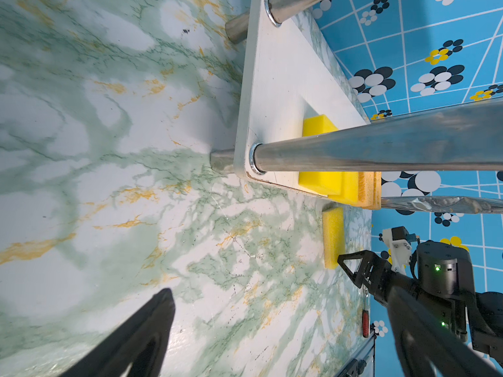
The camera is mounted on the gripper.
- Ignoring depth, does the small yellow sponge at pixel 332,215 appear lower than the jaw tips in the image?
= no
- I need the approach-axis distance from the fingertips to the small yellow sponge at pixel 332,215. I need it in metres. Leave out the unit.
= 0.346
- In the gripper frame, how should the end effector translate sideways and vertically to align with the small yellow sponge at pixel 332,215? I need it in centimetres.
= right 12.5 / down 21.8
